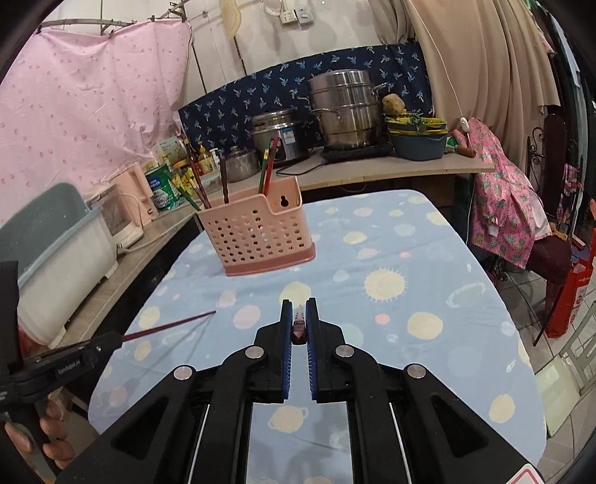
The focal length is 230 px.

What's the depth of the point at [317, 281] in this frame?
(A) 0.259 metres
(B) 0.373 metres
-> B
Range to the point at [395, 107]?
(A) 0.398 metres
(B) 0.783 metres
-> B
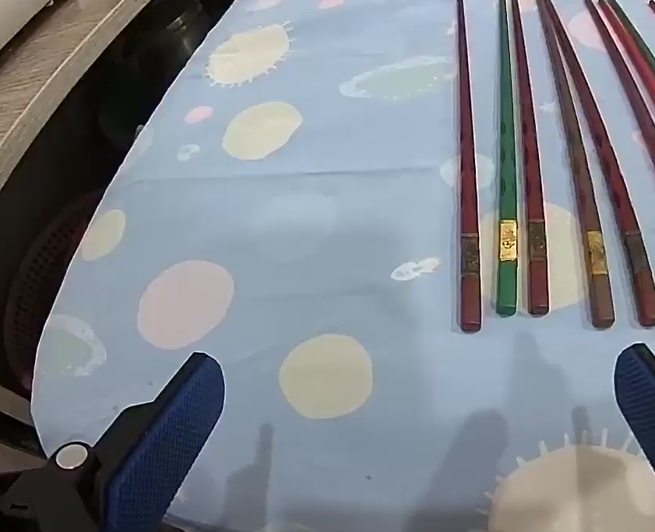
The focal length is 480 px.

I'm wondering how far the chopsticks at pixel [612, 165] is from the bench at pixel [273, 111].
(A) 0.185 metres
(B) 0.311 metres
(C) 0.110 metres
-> A
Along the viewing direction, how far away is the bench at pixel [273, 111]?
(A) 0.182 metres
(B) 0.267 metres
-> B
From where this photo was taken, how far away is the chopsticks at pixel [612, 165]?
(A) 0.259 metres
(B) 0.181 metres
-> B
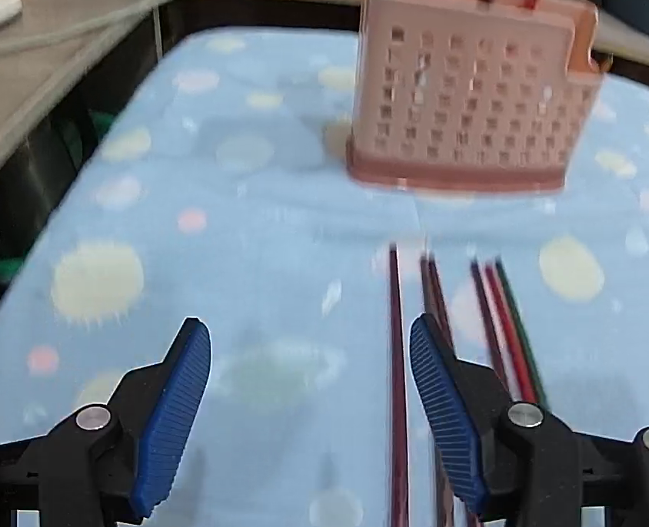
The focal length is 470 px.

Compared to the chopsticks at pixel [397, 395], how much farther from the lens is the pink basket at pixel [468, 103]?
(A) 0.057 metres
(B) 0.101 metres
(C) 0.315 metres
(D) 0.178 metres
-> A
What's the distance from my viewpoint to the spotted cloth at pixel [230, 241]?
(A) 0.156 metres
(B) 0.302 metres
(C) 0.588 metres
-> B
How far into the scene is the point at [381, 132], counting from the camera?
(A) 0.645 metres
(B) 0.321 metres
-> B
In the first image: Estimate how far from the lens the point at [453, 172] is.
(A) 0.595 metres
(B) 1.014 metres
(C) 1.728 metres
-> A
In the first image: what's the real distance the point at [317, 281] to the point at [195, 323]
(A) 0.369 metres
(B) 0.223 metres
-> B
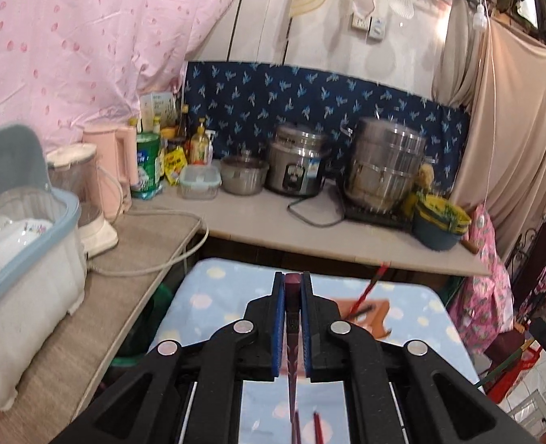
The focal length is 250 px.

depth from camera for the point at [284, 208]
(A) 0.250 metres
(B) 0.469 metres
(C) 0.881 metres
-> C
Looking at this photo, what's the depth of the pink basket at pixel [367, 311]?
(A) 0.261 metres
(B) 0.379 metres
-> B
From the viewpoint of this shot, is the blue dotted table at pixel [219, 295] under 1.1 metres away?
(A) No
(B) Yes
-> B
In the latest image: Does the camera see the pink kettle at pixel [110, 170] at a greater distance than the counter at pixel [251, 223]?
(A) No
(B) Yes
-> A
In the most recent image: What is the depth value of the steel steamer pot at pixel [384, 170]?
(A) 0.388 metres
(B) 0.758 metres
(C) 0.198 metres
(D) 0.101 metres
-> B
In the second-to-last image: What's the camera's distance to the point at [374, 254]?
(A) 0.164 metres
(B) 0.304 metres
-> B
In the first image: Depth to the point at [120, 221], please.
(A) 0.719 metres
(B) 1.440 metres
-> A
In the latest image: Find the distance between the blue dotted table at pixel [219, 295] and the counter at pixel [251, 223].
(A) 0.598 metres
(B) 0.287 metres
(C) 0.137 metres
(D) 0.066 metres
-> B
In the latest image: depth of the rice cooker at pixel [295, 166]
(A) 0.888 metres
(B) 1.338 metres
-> A
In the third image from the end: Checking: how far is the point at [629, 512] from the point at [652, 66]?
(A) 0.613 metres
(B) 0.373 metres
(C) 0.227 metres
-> C
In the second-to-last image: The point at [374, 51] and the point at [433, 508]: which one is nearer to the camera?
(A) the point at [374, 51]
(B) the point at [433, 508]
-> B
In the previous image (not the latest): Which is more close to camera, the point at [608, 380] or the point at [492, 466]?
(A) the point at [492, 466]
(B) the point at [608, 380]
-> A
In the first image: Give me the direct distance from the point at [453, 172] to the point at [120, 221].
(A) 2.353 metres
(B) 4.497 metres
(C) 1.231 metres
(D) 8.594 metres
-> C
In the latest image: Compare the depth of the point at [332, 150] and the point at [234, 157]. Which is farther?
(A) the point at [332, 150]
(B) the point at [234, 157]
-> A
